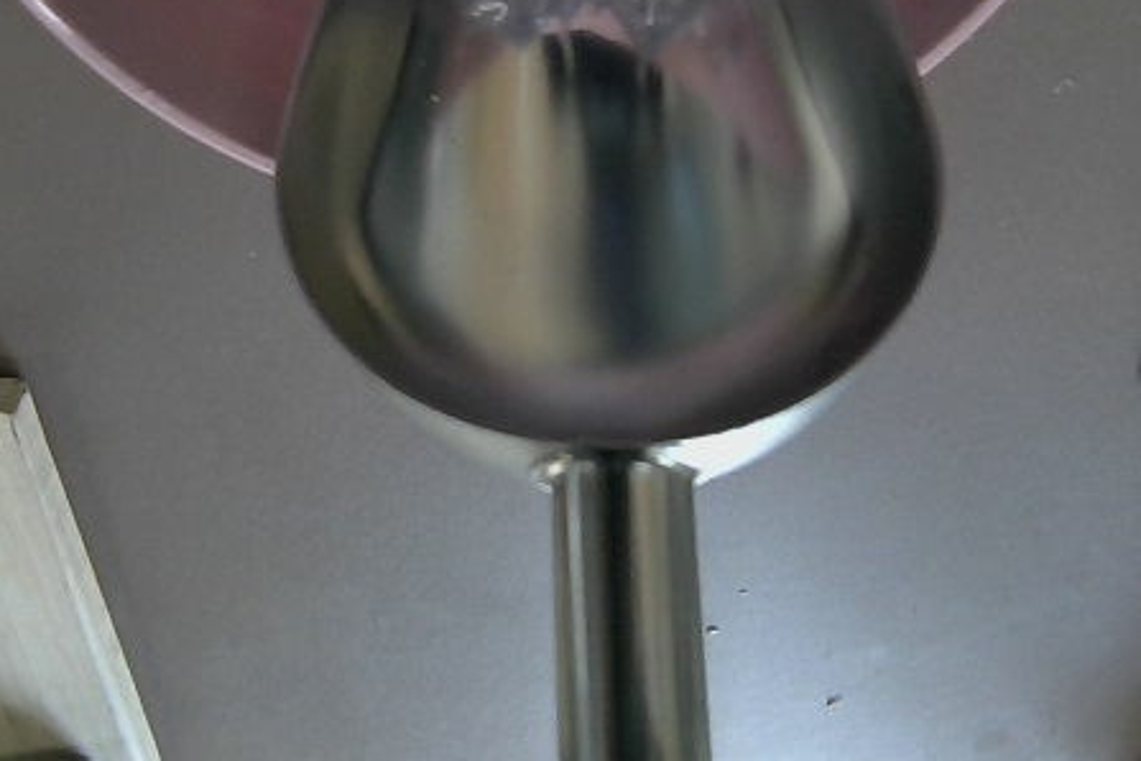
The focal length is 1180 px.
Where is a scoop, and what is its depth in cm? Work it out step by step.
Pixel: (611, 162)
Opposite edges: (279, 188), (833, 382)
Apparent size = √((833 − 279)² + (382 − 188)²) = 587 px
Actual size ≈ 7.6 cm
Distance = focal length × actual size ÷ apparent size = 1180 × 7.6 ÷ 587 = 15.3 cm
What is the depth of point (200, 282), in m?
0.337
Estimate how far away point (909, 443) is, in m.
0.403
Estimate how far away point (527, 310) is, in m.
0.140
